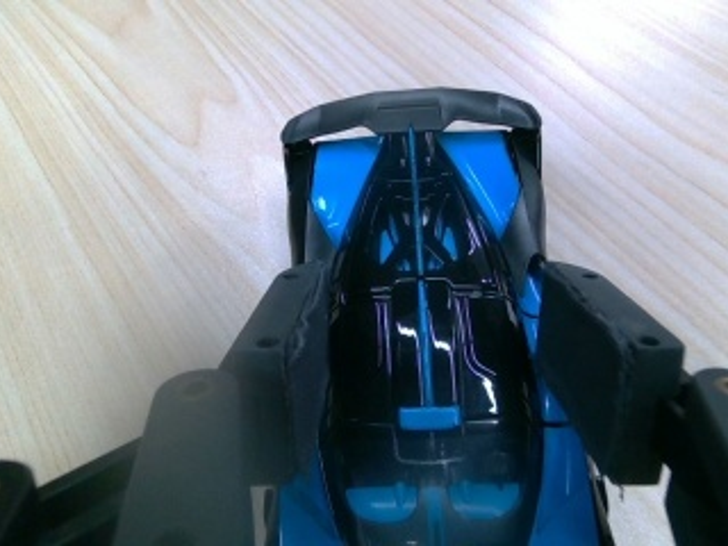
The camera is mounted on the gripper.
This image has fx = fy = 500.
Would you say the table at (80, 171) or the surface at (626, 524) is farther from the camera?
The table at (80, 171).
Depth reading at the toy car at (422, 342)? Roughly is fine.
3 inches.
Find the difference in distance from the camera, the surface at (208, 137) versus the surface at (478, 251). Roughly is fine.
3 inches.
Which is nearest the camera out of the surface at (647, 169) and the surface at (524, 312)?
The surface at (524, 312).
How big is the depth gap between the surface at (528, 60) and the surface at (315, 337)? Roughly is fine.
4 inches.
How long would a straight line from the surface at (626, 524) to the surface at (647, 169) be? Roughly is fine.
4 inches.
